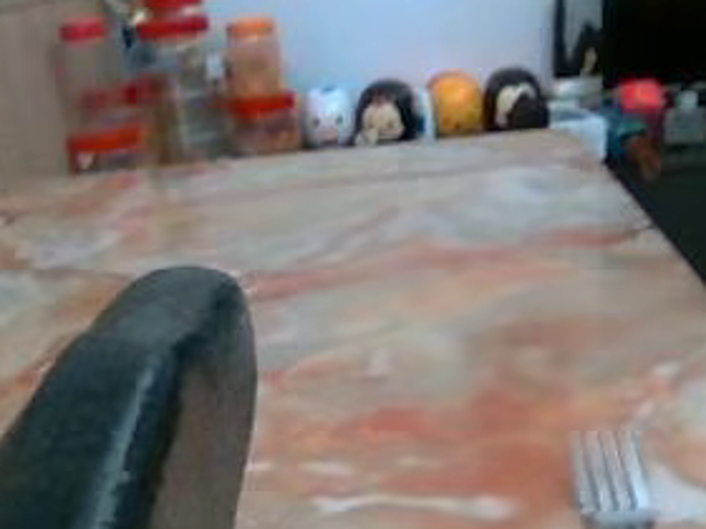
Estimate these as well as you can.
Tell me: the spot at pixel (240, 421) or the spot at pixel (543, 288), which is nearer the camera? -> the spot at pixel (240, 421)
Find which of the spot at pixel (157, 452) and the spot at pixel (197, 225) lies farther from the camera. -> the spot at pixel (197, 225)
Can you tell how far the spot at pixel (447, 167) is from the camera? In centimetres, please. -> 90 cm
